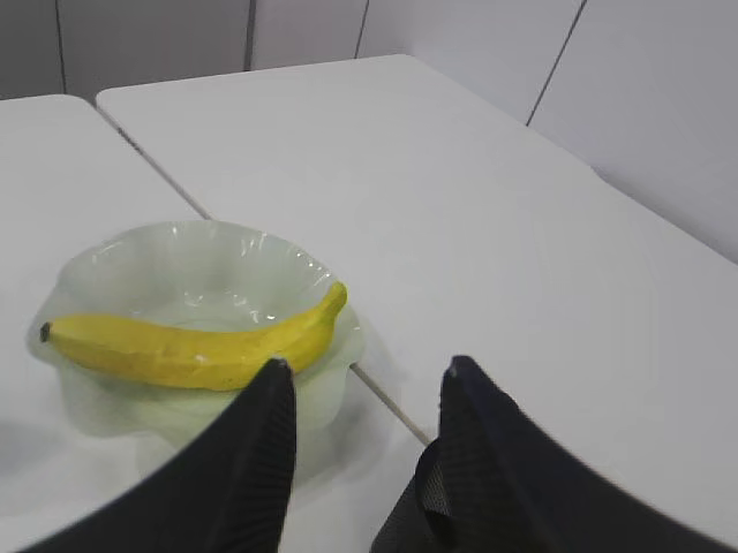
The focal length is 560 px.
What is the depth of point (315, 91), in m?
0.864
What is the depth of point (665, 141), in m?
0.820
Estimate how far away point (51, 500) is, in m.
0.336
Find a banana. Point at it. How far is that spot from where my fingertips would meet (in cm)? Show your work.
Where the fingertips would meet: pixel (366, 372), depth ≈ 12.1 cm
Banana: pixel (185, 347), depth ≈ 39.6 cm
Ahead = object depth − fingertip depth = 39.6 − 12.1 = 27.5 cm
Right of the fingertips ≈ -12.9 cm
Down from the fingertips ≈ 4.0 cm
Total distance = √(ahead² + right² + down²) = √(27.5² + (-12.9)² + 4.0²) = 30.6 cm
